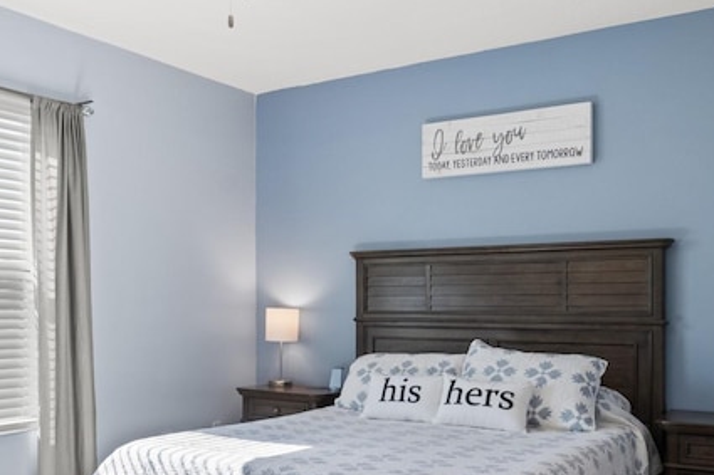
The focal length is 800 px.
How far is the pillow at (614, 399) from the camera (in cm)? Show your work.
Endpoints: (597, 397), (631, 405)
True size ≈ 17.1 cm
Apparent size = √((631 - 597)² + (405 - 397)²) = 35 px
Distance from the camera = focal length × true size / apparent size = 800 × 17.1 / 35 = 390.9 cm
